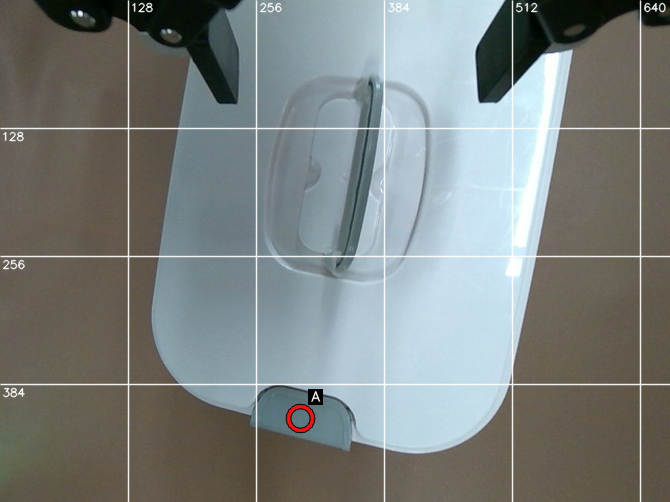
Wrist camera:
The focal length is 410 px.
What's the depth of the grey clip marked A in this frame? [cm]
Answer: 26.1
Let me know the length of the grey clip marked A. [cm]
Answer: 6.5
